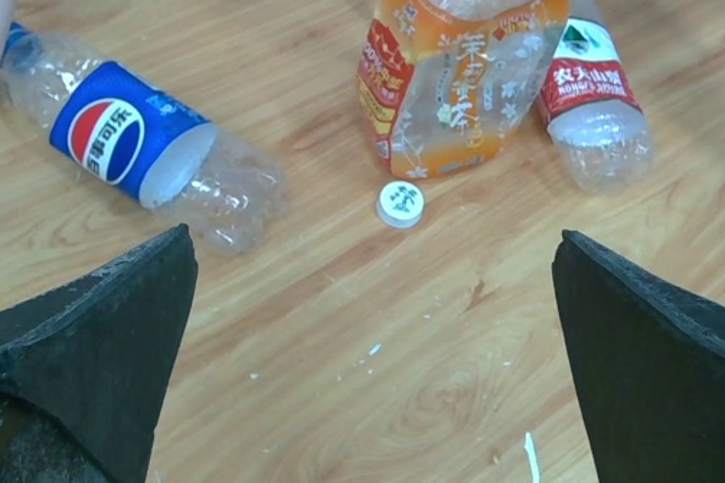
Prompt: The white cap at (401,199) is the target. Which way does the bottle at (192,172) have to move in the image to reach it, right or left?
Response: right

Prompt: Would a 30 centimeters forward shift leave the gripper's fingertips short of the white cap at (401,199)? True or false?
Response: False

